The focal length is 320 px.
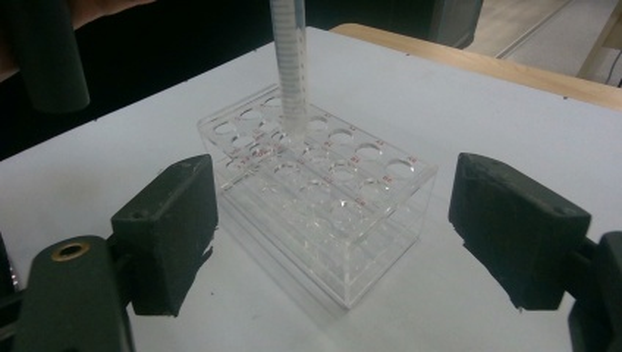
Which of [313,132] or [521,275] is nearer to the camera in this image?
[521,275]

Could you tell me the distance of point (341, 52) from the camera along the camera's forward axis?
18.95 inches

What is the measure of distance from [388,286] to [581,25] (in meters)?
2.930

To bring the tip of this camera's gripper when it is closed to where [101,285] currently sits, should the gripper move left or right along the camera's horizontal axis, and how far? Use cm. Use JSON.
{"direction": "left", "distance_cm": 4.4}

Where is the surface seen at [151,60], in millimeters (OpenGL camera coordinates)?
(-333, 241, -664)

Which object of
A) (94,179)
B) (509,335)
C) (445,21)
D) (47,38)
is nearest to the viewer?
(47,38)

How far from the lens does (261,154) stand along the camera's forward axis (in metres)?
0.213

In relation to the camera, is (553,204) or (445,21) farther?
(445,21)

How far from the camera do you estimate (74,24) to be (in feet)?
0.500

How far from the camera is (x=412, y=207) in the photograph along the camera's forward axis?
25.0 cm

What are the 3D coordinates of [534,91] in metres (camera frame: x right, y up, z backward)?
(0.261, 0.098, -0.369)

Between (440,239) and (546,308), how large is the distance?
0.165 metres

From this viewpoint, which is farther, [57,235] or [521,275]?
[57,235]

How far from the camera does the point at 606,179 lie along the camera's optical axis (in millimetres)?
266

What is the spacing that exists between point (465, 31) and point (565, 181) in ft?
5.986

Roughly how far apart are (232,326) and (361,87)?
12.22 inches

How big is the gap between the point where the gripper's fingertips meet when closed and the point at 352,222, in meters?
0.057

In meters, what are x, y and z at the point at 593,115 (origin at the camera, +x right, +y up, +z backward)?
(0.293, 0.063, -0.329)

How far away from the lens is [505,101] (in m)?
0.357

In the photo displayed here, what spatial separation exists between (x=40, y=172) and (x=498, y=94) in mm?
502

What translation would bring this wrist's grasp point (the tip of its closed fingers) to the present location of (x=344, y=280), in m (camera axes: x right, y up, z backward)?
(0.010, -0.053, -0.068)

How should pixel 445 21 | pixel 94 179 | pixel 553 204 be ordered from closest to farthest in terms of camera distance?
1. pixel 553 204
2. pixel 94 179
3. pixel 445 21

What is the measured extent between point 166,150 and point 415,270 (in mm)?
268

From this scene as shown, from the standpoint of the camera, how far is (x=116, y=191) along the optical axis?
0.294m

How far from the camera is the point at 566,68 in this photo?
179.6cm

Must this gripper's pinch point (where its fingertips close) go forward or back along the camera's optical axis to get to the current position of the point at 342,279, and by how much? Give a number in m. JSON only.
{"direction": "forward", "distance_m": 0.067}

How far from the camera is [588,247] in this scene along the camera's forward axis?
0.226 ft
